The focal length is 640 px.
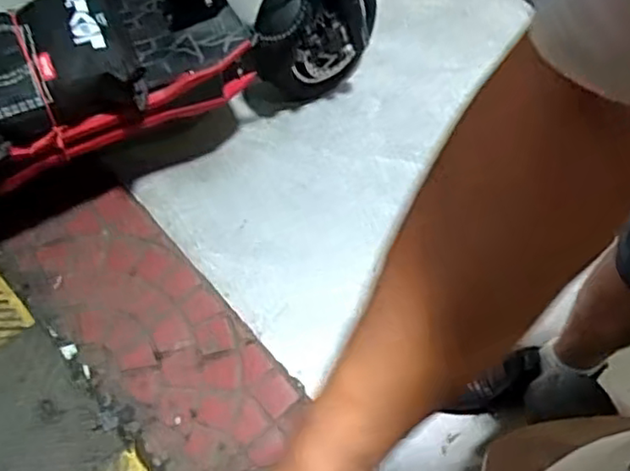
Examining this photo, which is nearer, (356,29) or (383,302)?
(383,302)

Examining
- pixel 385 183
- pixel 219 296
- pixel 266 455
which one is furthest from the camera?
pixel 385 183

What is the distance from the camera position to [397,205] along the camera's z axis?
1.129 meters

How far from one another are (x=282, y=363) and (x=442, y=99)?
0.596m

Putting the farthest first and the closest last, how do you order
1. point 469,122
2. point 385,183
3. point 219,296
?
point 385,183 → point 219,296 → point 469,122

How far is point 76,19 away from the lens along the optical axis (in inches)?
35.85

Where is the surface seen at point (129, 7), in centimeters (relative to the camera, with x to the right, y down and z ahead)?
(-29.2, -36.0, 101.3)

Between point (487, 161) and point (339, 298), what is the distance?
74.0cm

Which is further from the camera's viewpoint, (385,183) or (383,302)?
(385,183)

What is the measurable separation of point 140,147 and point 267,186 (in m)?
0.230

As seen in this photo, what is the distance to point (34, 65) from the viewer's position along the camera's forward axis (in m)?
0.877

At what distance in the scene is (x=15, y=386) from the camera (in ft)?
3.112

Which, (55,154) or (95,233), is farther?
(95,233)

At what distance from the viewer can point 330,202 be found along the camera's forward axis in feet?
3.709

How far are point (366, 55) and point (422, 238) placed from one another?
3.285ft

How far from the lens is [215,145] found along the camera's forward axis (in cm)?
116.6

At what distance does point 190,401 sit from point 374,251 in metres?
0.388

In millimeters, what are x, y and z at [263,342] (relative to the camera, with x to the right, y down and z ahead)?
(-81, 170, 999)

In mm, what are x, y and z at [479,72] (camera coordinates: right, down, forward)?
(314, -312, 1249)

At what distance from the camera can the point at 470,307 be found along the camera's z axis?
1.045 ft

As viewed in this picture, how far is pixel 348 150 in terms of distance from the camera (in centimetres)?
117.9

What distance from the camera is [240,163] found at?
3.774ft

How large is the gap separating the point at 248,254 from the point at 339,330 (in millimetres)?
198
